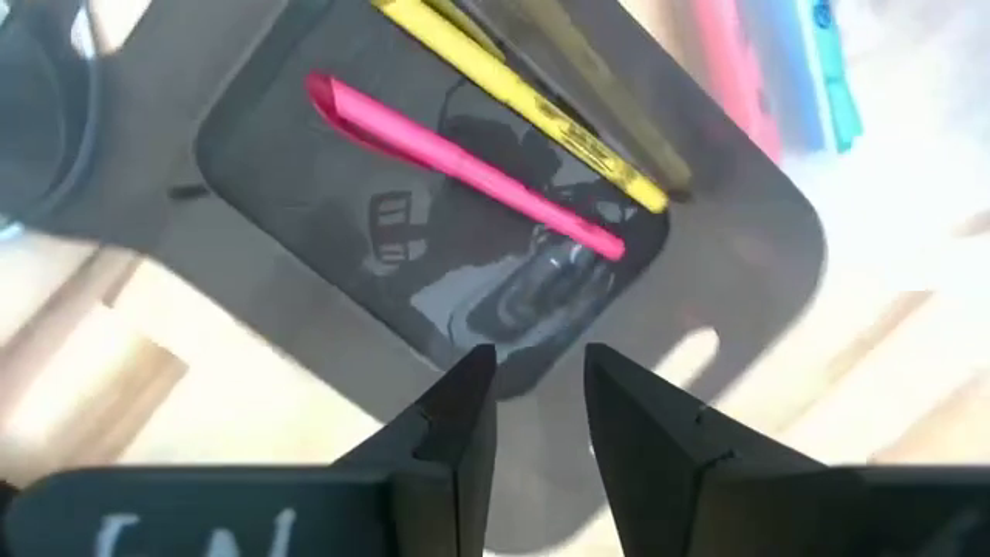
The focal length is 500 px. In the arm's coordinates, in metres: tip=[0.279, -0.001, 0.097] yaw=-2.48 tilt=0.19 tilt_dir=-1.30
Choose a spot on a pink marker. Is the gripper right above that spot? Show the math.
Pink marker: pixel (463, 163)
Spot straight below the gripper: (505, 283)
Gap right in the picture ≈ -0.017 m
Gap up in the picture ≈ 0.050 m
Picture right, in the arm's axes = (cos(yaw), sin(yaw)) = (cos(-2.48), sin(-2.48)) = (-0.789, -0.614)
Picture up, in the arm's axes = (-sin(yaw), cos(yaw)) = (0.614, -0.789)
Move = gap right · picture right + gap up · picture up = -0.017 · (-0.789, -0.614) + 0.050 · (0.614, -0.789) = (0.044, -0.029) m
New position = tip + move = (0.279, -0.001) + (0.044, -0.029) = (0.323, -0.030) m
Length of the move = √(0.044² + (-0.029)²) = 0.053 m
Lined up (within 0.02 m)? 0.053 ≥ 0.02, so no
